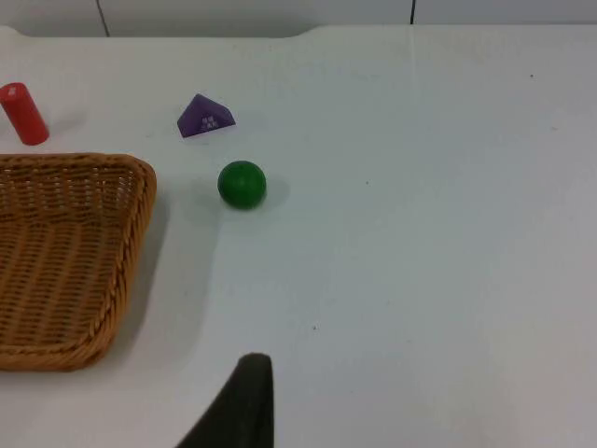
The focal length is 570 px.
Query: Distance of the spot at x=464, y=294 from the lens, in cm? Use a full sentence.
Result: In this image, the depth of the spot at x=464, y=294 is roughly 46.6 cm.
Query: Distance of the spot at x=403, y=400 from the lens, in cm? Use a full sentence.
Result: In this image, the depth of the spot at x=403, y=400 is roughly 40.7 cm.
Query: Distance of the spot at x=515, y=272 from the lens, in cm? Use a full sentence.
Result: In this image, the depth of the spot at x=515, y=272 is roughly 48.0 cm.
Query: Distance of the spot at x=174, y=284 from the lens, in cm? Use a full sentence.
Result: In this image, the depth of the spot at x=174, y=284 is roughly 48.4 cm.
Query: Distance of the spot at x=449, y=399 from the lens, in cm? Use a full sentence.
Result: In this image, the depth of the spot at x=449, y=399 is roughly 40.7 cm.
